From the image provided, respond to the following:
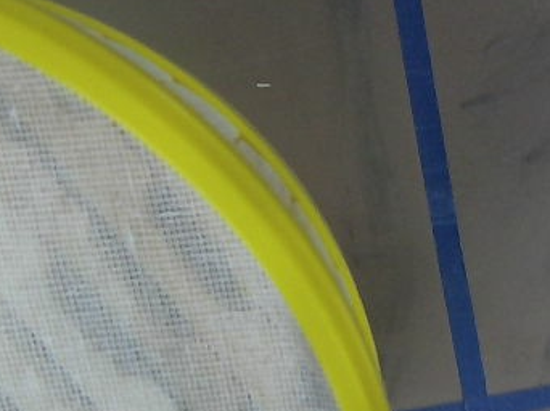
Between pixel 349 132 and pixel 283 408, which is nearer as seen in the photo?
pixel 283 408

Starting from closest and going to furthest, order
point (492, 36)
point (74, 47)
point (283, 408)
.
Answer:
point (74, 47) → point (283, 408) → point (492, 36)

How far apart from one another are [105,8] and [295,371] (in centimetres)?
18.1

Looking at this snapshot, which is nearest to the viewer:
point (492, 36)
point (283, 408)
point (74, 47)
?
point (74, 47)

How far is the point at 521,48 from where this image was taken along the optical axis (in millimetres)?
271

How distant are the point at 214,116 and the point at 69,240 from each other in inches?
2.28

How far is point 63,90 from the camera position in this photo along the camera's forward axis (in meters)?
0.14

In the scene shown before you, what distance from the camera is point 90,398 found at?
0.536ft

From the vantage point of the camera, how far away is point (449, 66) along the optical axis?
274 millimetres

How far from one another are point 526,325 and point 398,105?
0.10m

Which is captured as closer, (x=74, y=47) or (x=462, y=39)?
(x=74, y=47)

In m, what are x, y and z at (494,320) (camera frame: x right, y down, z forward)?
(0.086, 0.045, 0.284)

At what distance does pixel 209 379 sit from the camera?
0.16 metres

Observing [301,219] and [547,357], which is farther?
[547,357]

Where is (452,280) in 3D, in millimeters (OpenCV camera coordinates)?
(69, 29, 284)

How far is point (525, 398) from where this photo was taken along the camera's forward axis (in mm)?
287

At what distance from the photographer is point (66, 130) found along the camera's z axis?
0.15 m

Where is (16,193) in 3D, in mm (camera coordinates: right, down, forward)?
(-52, -2, 155)

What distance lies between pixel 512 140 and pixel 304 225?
0.591 ft

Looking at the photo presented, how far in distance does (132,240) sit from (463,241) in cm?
16.2

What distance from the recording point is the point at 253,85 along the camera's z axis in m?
0.28

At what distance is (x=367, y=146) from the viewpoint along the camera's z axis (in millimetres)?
280
